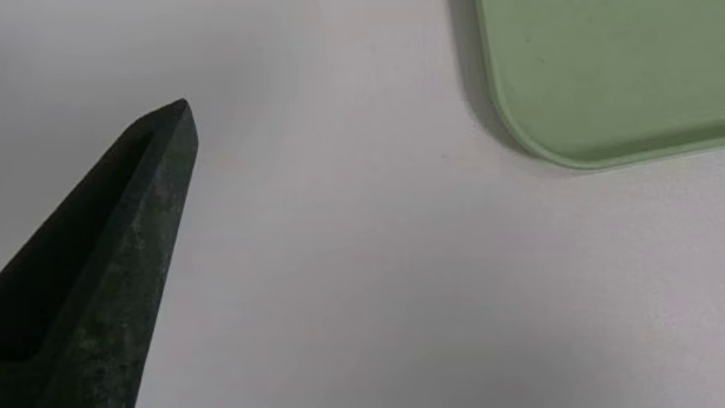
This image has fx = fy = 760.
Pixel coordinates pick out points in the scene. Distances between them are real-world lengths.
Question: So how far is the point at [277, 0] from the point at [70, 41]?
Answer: Close to 0.067 m.

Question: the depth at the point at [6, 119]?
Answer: I'd estimate 0.243 m.

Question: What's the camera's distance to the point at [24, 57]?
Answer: The camera is 0.243 m from the point at [24, 57].

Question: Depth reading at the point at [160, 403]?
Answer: 0.254 m or so.

